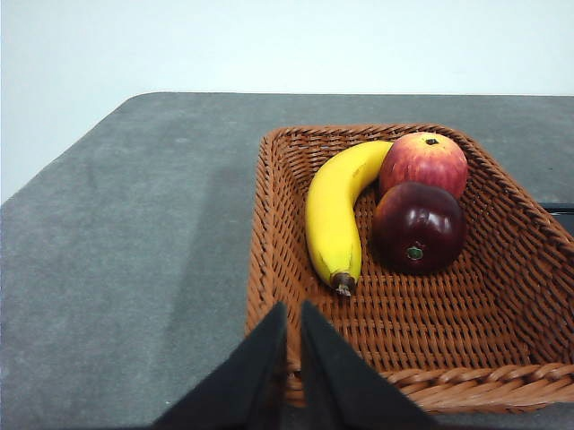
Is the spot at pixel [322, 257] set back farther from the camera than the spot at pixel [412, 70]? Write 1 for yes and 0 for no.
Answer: 0
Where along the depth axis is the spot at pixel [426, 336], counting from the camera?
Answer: It's 259 millimeters away.
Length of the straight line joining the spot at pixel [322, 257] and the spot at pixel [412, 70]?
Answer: About 538 millimeters, straight-line.
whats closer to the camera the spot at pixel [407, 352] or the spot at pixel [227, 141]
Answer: Pretty sure it's the spot at pixel [407, 352].
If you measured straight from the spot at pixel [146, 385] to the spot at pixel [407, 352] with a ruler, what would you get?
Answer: Estimated: 154 millimeters.
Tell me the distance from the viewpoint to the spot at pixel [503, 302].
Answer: Around 274 millimeters.
